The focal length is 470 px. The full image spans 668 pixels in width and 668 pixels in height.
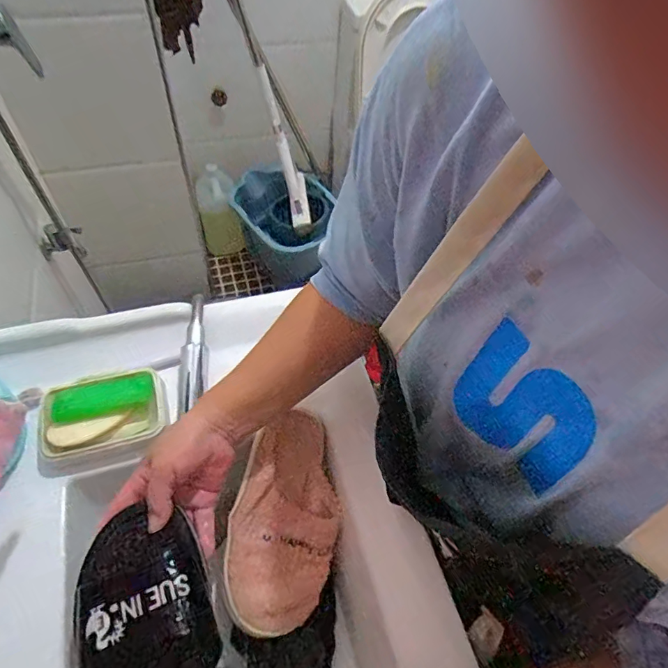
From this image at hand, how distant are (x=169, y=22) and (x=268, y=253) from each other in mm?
752

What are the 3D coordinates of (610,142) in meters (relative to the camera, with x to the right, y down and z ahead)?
(0.096, -0.066, 0.163)

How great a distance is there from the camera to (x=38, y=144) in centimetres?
91.4

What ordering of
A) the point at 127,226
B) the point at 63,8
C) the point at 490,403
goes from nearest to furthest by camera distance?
the point at 490,403 → the point at 63,8 → the point at 127,226

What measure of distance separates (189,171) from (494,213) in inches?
58.04

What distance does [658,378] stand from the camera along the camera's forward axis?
0.20 meters

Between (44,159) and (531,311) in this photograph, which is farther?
(44,159)

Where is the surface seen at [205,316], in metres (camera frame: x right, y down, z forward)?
(-0.156, -0.021, 0.570)

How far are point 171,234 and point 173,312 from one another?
3.718ft

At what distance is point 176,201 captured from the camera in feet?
4.89

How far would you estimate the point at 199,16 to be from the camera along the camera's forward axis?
4.032 feet

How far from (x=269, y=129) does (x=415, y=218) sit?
185.1 centimetres

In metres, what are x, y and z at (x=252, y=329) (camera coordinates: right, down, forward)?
(-0.101, -0.006, 0.585)

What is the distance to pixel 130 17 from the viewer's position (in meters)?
0.80

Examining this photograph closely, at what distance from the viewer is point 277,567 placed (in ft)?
1.64

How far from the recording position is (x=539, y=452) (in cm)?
24.7

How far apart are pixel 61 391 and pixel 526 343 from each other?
1.571ft

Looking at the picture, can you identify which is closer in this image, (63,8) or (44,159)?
(63,8)

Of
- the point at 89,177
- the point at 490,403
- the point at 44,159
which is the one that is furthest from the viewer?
the point at 89,177

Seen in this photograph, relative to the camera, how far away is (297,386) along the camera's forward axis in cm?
45.0

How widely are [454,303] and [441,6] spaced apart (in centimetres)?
15.0

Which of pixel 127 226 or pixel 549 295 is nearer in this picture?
pixel 549 295

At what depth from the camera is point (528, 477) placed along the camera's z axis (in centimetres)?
25.3
